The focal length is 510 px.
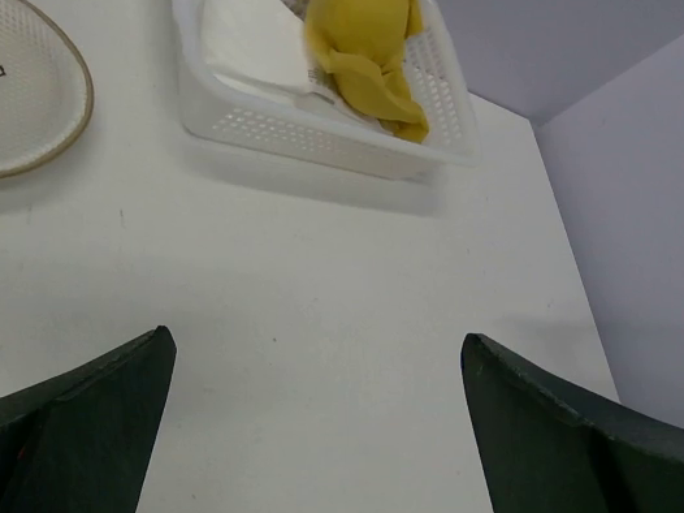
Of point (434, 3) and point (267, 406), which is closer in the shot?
point (267, 406)

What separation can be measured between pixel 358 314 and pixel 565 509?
43.6cm

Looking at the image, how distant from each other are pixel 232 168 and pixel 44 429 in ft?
1.39

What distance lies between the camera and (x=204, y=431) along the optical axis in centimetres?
37.8

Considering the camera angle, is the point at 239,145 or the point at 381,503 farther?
the point at 239,145

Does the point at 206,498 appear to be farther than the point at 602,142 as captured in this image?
No

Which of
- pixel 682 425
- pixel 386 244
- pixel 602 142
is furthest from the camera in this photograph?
pixel 602 142

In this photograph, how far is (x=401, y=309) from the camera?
55.8 centimetres

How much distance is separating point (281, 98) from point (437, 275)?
0.894ft

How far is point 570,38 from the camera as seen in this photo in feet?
2.51

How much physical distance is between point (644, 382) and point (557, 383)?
83.5cm

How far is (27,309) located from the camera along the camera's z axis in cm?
33.7

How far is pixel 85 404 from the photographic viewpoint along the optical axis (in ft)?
0.32

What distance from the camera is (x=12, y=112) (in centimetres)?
36.2

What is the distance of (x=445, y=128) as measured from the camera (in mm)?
607

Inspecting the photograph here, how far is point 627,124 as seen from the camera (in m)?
0.86

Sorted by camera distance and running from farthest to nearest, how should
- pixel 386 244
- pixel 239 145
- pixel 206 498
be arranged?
pixel 386 244
pixel 239 145
pixel 206 498

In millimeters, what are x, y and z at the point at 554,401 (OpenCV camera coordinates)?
(39, 26, 92)

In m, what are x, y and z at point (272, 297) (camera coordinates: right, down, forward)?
(-0.063, 0.037, 0.461)

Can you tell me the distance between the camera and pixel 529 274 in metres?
0.75

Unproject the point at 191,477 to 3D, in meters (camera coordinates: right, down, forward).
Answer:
(-0.109, 0.160, 0.360)

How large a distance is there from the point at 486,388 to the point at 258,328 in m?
0.34

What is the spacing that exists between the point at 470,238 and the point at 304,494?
0.41 metres
